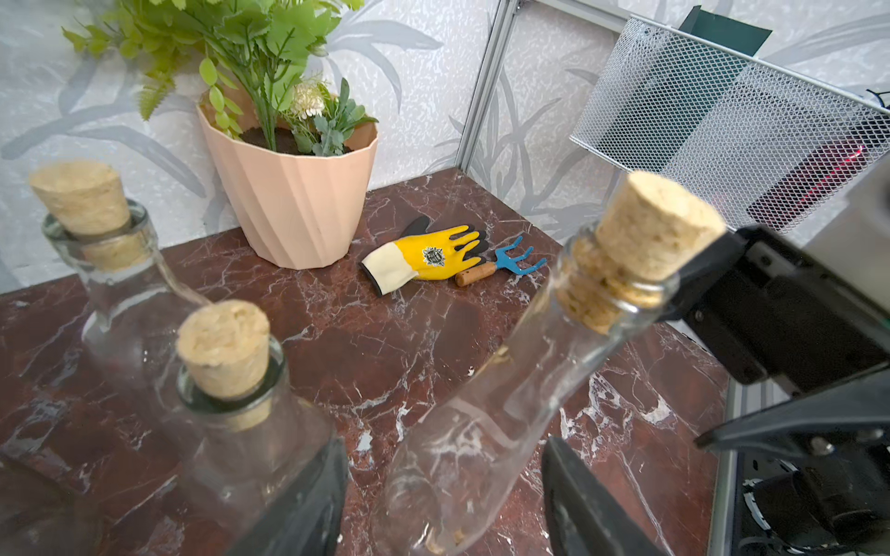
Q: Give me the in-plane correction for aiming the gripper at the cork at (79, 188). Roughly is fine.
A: left by 5 in, up by 3 in
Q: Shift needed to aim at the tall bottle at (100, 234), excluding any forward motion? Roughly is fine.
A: left by 5 in, up by 2 in
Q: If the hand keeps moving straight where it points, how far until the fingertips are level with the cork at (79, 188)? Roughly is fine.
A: 2 in
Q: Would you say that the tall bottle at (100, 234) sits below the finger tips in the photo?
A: no
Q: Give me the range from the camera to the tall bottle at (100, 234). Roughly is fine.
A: 5 in
